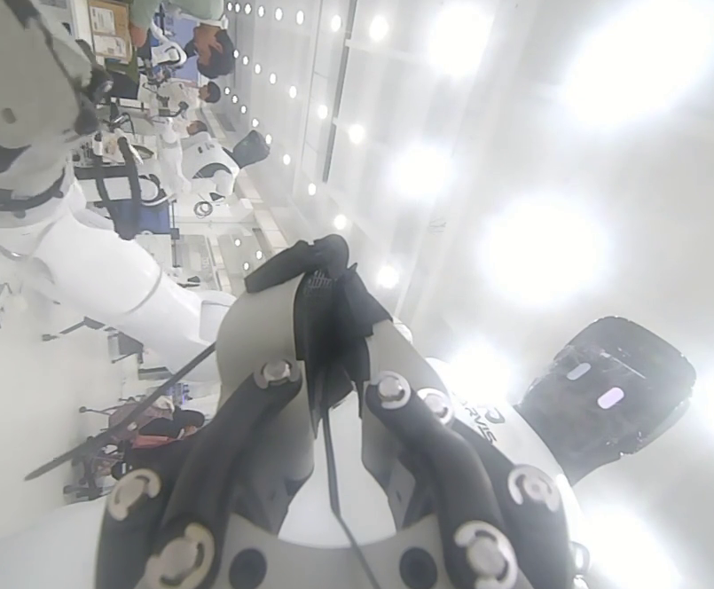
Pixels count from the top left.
Let me know the depth of the point at (397, 243).
1: 511.6 centimeters
2: 285.2 centimeters
3: 1646.0 centimeters
4: 917.7 centimeters
Answer: 1
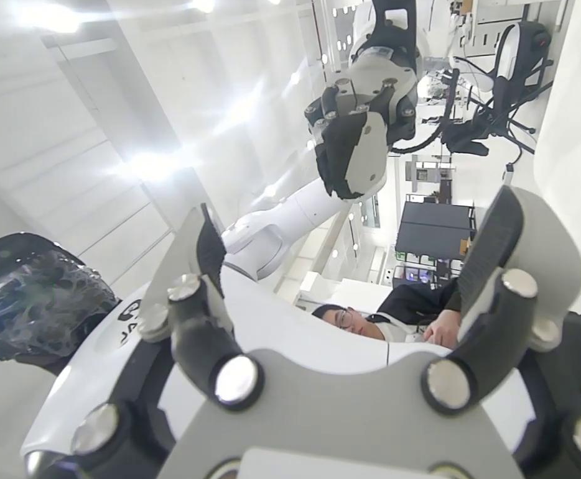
Let me know the depth of the point at (435, 225).
1: 469.7 centimeters
2: 264.1 centimeters
3: 835.2 centimeters
4: 148.5 centimeters
Answer: 1
